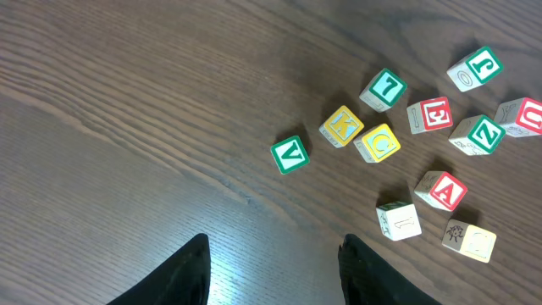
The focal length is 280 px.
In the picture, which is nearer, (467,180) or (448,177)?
(448,177)

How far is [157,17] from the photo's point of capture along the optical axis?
308 millimetres

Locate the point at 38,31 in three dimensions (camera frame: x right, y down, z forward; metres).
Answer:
(-0.264, -0.136, 0.306)

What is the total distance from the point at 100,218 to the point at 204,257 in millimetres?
269

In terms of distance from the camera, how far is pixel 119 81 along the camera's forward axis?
11.95 inches

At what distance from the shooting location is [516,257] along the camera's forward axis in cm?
29.5

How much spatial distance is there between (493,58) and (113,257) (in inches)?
17.54

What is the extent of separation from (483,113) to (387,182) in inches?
5.27

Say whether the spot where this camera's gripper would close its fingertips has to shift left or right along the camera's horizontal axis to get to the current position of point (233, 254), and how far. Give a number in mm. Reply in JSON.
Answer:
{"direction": "left", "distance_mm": 42}

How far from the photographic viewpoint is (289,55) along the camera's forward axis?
0.306m

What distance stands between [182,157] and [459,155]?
0.304 meters

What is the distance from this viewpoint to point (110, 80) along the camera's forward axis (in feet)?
0.996

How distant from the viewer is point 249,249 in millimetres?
294

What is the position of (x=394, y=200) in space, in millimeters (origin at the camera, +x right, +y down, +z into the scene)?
(132, 51, 298)

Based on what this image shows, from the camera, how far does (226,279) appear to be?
29.3cm

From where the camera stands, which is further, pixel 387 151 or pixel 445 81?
pixel 445 81

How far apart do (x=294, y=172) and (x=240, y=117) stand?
8.4 cm

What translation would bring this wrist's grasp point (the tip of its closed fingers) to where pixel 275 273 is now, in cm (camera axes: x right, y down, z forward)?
(0.4, 9.5, 19.8)

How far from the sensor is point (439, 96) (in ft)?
0.998

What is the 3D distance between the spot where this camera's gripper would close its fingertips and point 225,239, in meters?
0.214

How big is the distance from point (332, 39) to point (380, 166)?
0.151 m

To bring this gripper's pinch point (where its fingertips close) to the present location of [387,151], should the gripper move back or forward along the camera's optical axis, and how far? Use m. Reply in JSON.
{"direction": "forward", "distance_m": 0.175}

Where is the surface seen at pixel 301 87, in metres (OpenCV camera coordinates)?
(0.031, -0.072, 0.304)

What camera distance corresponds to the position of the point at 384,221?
28.0 cm
